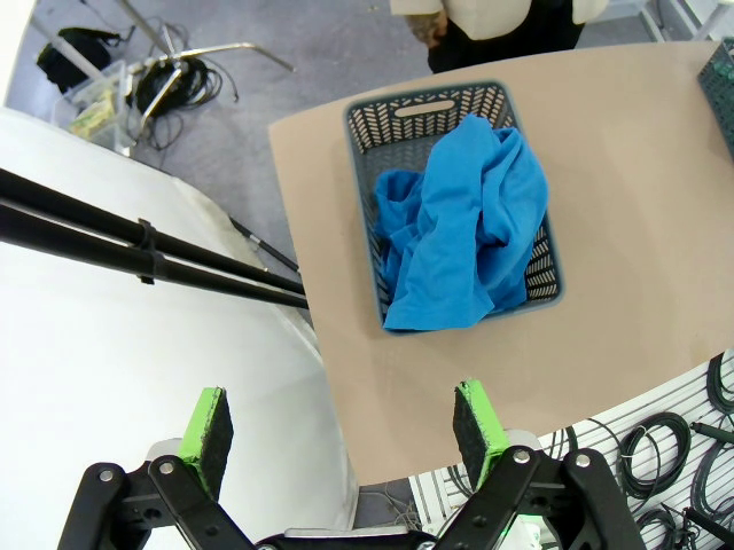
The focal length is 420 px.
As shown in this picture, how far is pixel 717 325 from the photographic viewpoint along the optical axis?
52.4 centimetres

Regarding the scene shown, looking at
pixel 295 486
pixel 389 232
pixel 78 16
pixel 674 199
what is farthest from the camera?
pixel 78 16

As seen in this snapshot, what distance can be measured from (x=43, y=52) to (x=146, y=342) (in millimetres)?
2004

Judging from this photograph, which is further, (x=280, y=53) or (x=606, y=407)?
(x=280, y=53)

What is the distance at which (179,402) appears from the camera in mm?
617

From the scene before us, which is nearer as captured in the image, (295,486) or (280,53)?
(295,486)

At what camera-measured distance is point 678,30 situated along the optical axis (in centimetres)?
149.3

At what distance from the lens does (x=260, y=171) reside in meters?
1.602

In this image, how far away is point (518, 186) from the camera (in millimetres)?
397

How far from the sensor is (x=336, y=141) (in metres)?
0.636

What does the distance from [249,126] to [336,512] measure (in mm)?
1487

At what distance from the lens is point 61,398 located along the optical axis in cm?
39.7

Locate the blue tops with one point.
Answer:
[459,235]

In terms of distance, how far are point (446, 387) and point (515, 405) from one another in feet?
0.348

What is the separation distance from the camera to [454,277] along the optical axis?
38.3cm

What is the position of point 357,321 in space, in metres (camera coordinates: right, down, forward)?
(-0.012, 0.064, 0.598)

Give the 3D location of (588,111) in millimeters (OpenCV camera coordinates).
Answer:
(377, -280, 595)

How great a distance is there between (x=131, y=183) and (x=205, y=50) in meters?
0.704
